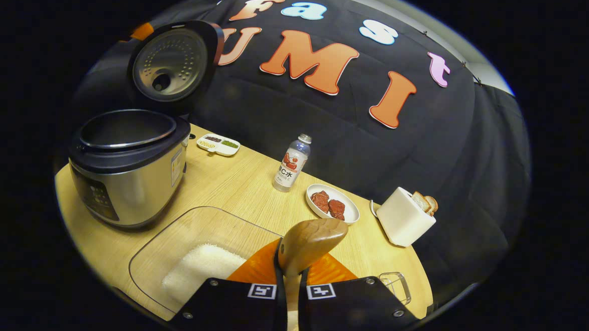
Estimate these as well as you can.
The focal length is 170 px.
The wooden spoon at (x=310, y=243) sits 0.075 m from the camera.
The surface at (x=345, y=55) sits 0.522 m from the camera.
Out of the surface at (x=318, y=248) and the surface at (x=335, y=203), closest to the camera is the surface at (x=318, y=248).
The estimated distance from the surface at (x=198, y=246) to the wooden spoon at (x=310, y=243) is 0.220 m.
